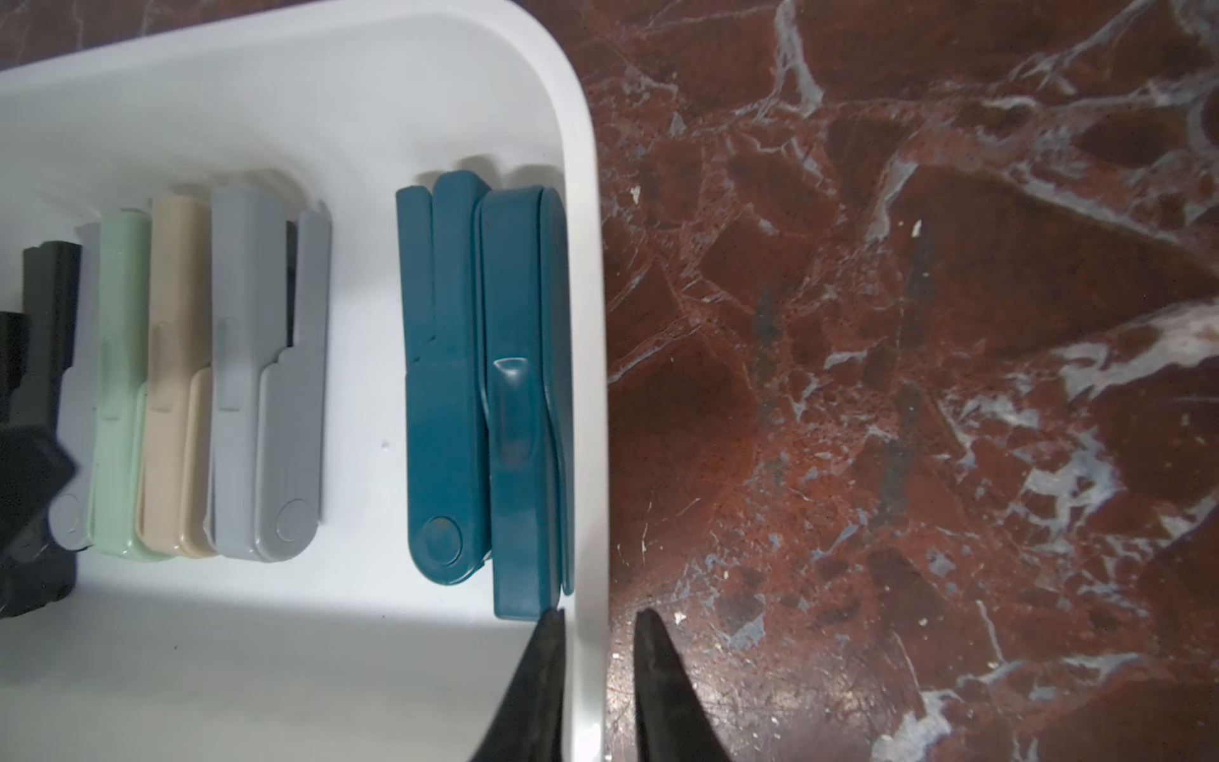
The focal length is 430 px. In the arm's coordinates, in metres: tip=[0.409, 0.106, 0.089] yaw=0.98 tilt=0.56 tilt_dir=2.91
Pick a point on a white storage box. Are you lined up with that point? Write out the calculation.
White storage box: at (310, 657)
Going straight down, the gripper lands at: (602, 616)
Gap right in the image ≈ -0.151 m
Gap up in the image ≈ -0.063 m
Image right, in the arm's axes = (cos(yaw), sin(yaw)) = (cos(0.98), sin(0.98)) = (0.557, 0.830)
Image up, in the arm's axes = (-sin(yaw), cos(yaw)) = (-0.830, 0.557)
Move = gap right × image right + gap up × image up = -0.151 × (0.557, 0.830) + (-0.063) × (-0.830, 0.557) = (-0.032, -0.160) m
Target = tip + move = (0.409, 0.106) + (-0.032, -0.160) = (0.377, -0.054) m
Length of the move = √((-0.032)² + (-0.160)²) = 0.163 m
Lined up (within 0.02 m)? 0.163 ≥ 0.02, so no
